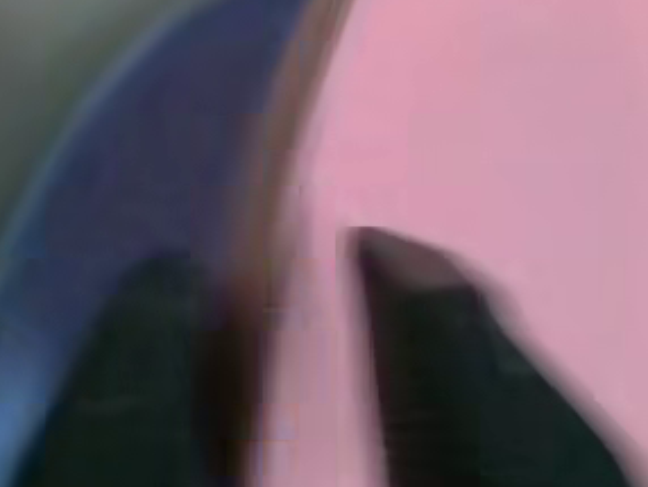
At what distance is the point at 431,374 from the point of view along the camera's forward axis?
0.08 meters

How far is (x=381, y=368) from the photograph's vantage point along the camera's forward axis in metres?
0.09

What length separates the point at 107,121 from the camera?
13.5cm

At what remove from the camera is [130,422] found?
67 millimetres

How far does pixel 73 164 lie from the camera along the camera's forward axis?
130 mm

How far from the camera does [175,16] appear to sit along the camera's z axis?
16.8 centimetres

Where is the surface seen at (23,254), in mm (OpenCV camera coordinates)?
(-42, 2, 123)

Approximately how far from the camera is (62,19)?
14.8 cm

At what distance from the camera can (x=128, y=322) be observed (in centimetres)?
7.7

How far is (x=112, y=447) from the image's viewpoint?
65 mm
